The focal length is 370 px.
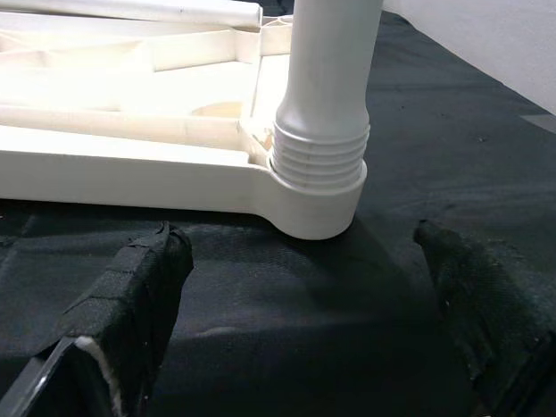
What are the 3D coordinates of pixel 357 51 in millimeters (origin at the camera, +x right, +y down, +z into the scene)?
(34, -67, 152)

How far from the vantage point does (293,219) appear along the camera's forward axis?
0.200 m

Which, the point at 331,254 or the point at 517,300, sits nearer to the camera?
the point at 517,300

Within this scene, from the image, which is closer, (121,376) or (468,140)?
(121,376)

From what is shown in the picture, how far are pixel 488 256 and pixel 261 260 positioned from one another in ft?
0.449

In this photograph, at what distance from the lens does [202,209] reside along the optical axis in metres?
0.218

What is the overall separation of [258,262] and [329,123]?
3.27 inches

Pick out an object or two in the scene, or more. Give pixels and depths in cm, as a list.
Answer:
- threaded socket [318,170]: 18.0 cm

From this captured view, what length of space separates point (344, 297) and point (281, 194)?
0.207 ft

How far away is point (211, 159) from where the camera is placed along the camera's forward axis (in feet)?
0.656

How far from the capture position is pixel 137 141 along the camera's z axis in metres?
0.221

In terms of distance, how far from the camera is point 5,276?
7.21 inches

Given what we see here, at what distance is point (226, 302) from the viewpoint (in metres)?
0.179

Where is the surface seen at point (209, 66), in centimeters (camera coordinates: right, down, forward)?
(-6.7, -13.8, 35.0)

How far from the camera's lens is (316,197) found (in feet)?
0.613

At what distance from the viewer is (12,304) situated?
171 millimetres

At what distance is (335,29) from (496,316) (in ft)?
0.400

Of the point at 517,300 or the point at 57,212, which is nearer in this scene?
the point at 517,300
